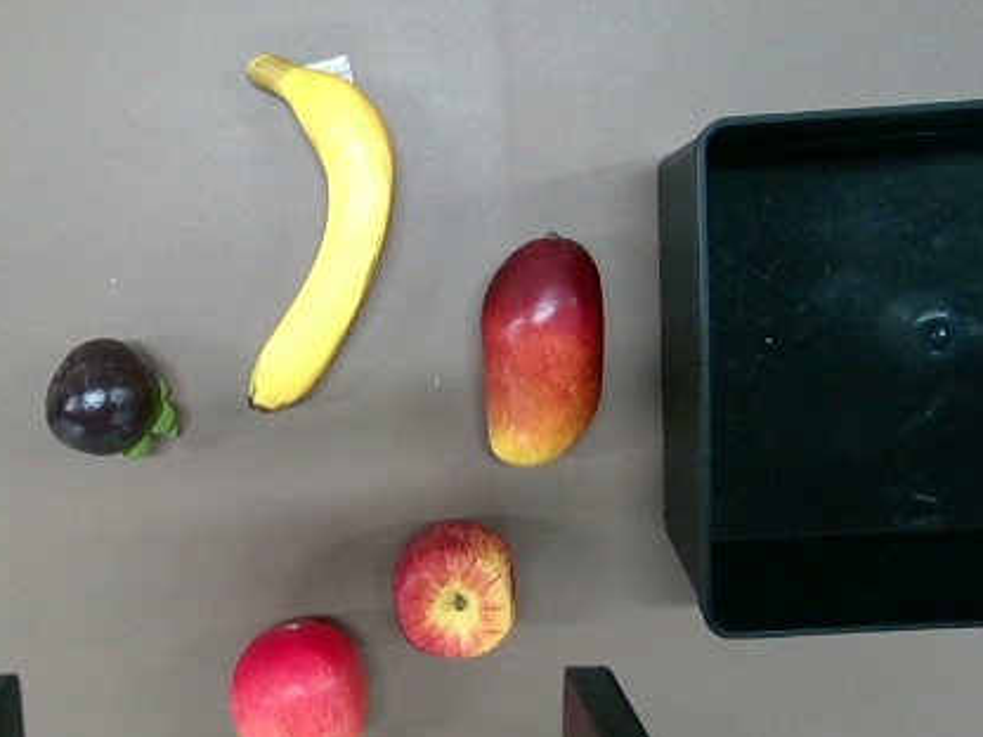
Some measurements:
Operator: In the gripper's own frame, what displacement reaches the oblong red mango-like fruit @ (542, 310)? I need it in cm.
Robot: Shift 10.1 centimeters right, 5.4 centimeters up and 29.6 centimeters forward.
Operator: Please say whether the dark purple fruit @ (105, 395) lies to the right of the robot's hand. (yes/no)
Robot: No.
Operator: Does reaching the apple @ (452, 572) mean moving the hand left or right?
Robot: For the apple @ (452, 572), it's right.
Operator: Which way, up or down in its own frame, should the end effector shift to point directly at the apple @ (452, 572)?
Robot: In the gripper frame, pointing straight at the apple @ (452, 572) requires the gripper to move down.
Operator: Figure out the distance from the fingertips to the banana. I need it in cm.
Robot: I estimate 35.1 centimeters.
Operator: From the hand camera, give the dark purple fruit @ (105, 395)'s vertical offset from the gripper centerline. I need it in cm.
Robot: Moving 1.0 centimeters up aligns it.
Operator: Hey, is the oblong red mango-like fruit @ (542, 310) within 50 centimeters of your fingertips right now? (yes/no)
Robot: Yes.
